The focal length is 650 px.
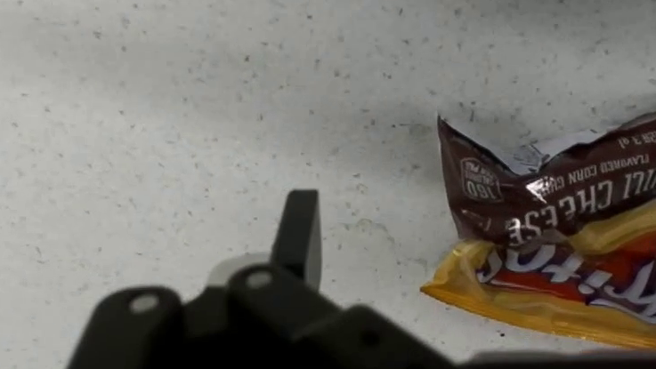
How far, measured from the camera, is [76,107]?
0.985 feet

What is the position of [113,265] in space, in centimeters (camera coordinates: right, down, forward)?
(-11.1, 4.1, 35.0)

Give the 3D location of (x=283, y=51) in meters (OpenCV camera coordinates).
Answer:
(-0.018, -0.055, 0.269)

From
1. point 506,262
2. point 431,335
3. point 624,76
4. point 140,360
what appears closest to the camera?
point 140,360

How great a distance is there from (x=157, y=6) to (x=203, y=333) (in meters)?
0.19

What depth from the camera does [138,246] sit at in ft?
1.12

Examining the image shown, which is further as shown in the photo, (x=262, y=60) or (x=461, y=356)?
(x=461, y=356)

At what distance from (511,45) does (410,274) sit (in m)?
0.13

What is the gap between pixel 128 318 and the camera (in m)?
0.11

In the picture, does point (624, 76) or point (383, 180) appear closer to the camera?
point (624, 76)

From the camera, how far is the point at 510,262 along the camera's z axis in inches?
11.39

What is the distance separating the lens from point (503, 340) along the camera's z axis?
1.105 ft

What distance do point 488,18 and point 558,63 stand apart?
0.03m

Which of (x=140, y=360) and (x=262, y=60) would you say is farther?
(x=262, y=60)

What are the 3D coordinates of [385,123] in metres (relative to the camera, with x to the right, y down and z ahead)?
(0.025, -0.027, 0.279)

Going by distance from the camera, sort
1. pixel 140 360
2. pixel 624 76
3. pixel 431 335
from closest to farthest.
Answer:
pixel 140 360 → pixel 624 76 → pixel 431 335

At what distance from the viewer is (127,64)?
28.4 cm

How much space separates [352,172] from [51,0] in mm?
145

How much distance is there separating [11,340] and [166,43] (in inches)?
8.87

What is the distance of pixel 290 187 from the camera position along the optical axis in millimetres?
305

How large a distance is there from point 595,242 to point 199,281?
19.5 cm

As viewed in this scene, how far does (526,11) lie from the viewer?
243 mm

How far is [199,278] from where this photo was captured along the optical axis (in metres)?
0.34
